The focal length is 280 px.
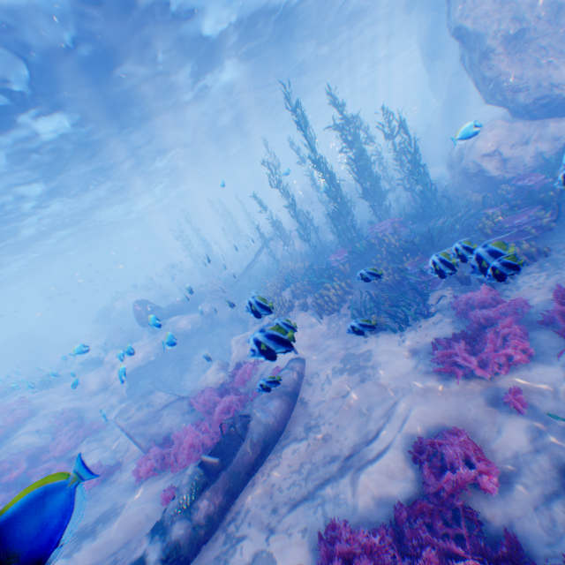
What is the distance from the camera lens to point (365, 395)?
274 inches

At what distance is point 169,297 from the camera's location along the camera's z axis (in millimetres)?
33656

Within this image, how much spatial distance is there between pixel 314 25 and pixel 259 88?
6202 millimetres

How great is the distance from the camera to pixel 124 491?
25.8 feet

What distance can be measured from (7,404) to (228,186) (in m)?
65.5

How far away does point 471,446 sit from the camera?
458 cm

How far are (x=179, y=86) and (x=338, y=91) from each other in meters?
29.4

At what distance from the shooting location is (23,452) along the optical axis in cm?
1207

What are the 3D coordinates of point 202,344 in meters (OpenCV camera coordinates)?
(-5.97, 4.65, 21.11)

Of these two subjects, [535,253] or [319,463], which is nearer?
[319,463]

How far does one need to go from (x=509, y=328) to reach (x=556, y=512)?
3246 millimetres

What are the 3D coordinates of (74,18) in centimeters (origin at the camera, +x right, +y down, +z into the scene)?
(-653, -830, 887)

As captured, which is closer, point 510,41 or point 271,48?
point 510,41

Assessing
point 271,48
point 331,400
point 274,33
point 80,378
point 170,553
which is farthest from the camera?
point 80,378

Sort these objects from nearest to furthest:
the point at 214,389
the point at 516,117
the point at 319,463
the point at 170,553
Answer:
1. the point at 170,553
2. the point at 319,463
3. the point at 214,389
4. the point at 516,117

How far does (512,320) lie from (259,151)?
4917 centimetres

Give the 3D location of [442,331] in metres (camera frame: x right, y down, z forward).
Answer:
(4.26, 1.30, 7.52)

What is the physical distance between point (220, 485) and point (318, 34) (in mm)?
24798

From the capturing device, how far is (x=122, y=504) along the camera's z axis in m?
7.02

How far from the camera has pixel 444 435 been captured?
4988mm

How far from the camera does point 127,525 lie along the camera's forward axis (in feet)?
20.3

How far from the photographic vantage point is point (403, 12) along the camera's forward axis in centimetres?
1981

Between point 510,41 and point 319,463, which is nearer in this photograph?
point 319,463
